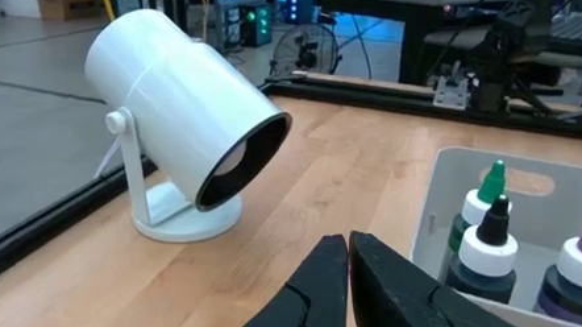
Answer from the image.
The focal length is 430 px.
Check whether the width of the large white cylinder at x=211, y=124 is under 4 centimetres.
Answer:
Nope.
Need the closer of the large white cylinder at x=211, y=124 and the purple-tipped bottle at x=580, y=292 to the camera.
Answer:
The purple-tipped bottle.
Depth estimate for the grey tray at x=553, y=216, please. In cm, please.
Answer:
37.4 centimetres.
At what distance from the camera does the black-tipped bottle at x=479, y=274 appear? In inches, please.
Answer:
8.9 inches.
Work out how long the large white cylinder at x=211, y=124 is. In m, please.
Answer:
0.173 metres.
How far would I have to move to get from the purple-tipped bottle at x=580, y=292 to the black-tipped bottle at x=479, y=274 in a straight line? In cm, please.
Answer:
5.0 centimetres.
